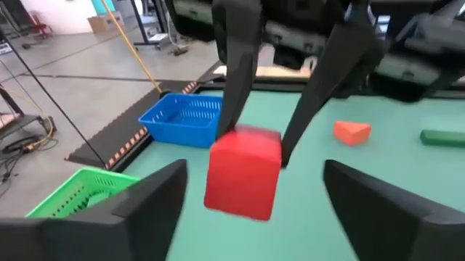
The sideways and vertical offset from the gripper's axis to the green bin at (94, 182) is 22.8 centimeters left and 14.1 centimeters down.
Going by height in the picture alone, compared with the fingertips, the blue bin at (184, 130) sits higher.
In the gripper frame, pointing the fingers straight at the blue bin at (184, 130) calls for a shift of 10.2 centimeters left and 8.9 centimeters down.
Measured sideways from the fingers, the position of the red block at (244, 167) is 0.5 centimeters left.
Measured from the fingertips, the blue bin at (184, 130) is 33.8 centimeters away.
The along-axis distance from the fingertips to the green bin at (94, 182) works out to 21.7 centimeters.
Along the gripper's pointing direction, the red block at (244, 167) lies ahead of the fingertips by 0.6 centimeters.
